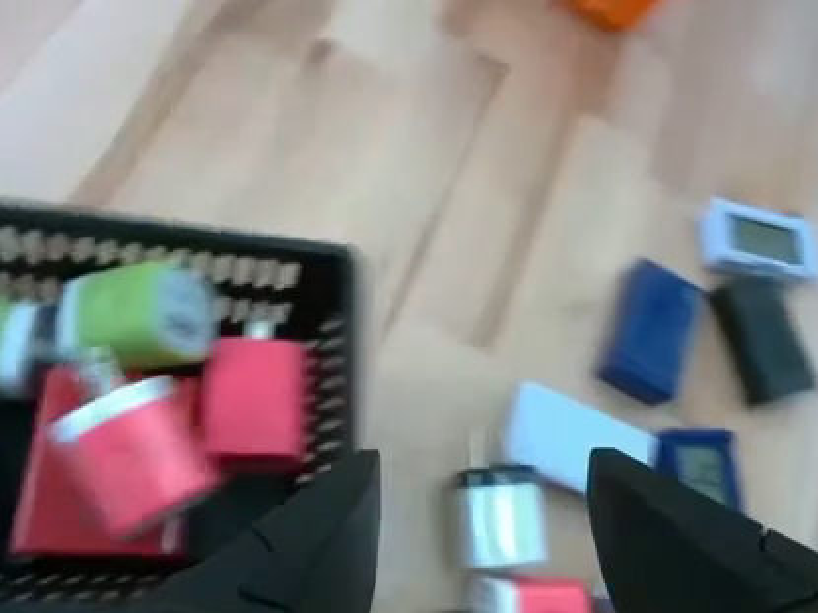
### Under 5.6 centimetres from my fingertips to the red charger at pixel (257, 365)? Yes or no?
no

